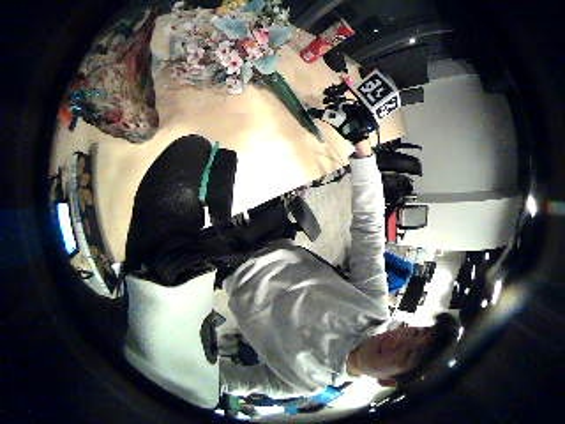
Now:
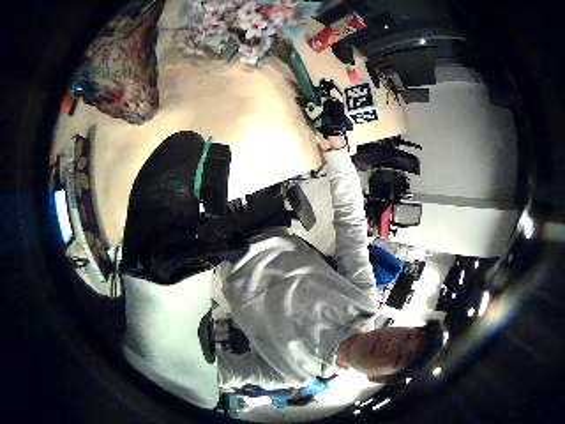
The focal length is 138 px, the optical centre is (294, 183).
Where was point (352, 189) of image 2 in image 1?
moved
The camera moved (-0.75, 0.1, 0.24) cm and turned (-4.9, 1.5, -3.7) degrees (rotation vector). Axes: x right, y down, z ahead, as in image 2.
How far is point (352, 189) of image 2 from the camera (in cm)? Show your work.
In image 1: it moved, so can't triangulate
Depth ≈ 36.6 cm
